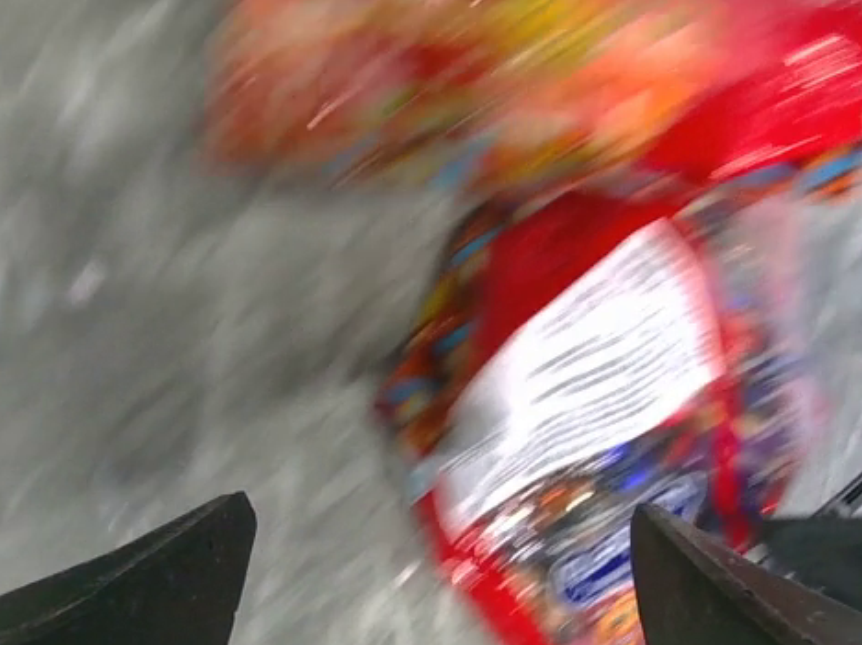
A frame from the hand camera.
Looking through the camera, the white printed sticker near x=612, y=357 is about 21.3 cm away.
